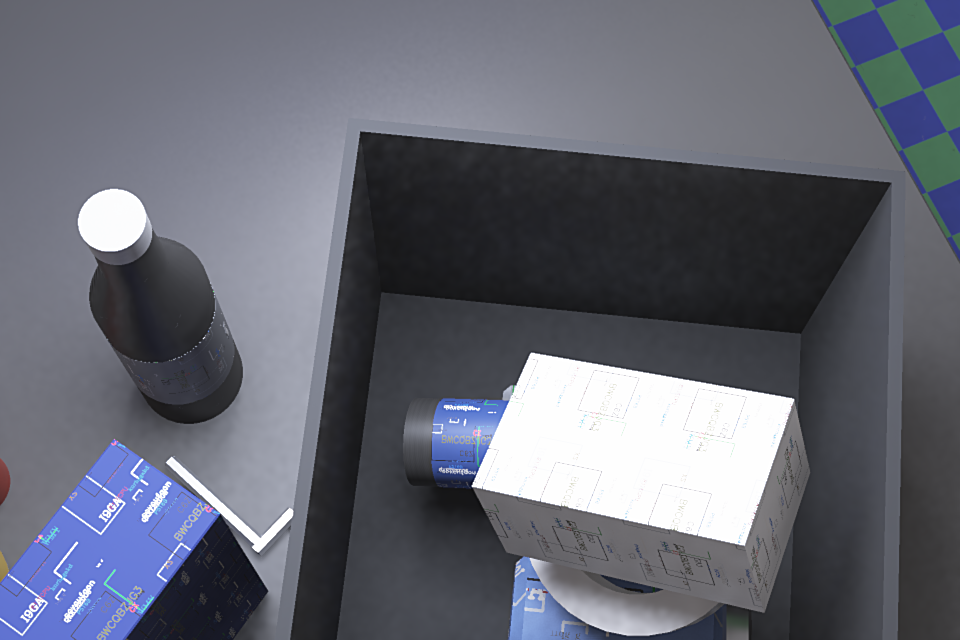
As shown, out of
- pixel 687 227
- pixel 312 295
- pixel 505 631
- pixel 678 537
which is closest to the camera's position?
pixel 678 537

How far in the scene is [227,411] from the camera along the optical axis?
95.3cm

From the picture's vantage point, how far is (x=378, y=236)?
892 millimetres

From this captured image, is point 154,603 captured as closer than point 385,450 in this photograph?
Yes

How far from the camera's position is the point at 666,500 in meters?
0.701

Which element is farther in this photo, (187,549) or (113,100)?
(113,100)

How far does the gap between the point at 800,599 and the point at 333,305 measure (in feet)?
1.051

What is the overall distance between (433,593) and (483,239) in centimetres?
20.0

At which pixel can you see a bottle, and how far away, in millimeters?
(159, 312), 802 millimeters

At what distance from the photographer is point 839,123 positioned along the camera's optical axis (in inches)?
40.08

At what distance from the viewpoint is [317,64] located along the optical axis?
1.028m

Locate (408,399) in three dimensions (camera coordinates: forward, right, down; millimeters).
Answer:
(954, -41, 46)

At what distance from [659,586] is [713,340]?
254 mm

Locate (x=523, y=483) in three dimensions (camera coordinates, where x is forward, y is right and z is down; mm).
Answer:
(726, 19, 72)

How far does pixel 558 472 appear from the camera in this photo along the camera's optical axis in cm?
72.5

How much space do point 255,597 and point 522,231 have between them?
0.246 m

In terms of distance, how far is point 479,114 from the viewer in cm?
101.7

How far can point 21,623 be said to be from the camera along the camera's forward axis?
2.350ft
